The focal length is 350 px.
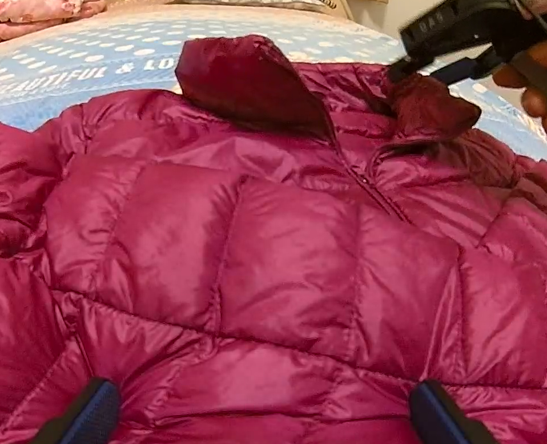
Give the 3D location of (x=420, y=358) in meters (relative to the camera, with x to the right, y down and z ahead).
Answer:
(0.051, 0.045, 0.105)

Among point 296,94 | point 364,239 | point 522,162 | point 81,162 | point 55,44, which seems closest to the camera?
point 364,239

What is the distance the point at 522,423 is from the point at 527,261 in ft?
0.289

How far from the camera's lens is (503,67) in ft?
0.720

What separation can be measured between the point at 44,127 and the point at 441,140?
0.251 m

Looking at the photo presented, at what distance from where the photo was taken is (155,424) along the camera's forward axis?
89mm

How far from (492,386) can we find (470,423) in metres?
0.041

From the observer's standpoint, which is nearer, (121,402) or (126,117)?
(121,402)

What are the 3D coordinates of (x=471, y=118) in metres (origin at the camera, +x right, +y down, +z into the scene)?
(0.135, -0.076, 0.206)

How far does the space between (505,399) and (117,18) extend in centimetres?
103.1

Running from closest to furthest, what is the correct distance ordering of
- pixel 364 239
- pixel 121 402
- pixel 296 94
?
pixel 121 402, pixel 364 239, pixel 296 94

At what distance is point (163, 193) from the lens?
0.133 metres

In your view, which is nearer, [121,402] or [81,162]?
[121,402]

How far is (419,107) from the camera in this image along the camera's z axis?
0.756 feet

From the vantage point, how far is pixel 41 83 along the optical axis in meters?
0.335

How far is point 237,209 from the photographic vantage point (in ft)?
0.428

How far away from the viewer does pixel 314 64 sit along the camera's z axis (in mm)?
307

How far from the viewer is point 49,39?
579 millimetres

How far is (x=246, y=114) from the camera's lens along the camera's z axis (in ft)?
0.683

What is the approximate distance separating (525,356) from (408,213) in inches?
3.62

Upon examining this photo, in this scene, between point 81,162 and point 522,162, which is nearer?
point 81,162

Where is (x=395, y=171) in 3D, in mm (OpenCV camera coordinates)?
(74, -33, 204)

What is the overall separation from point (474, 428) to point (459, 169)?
0.190m
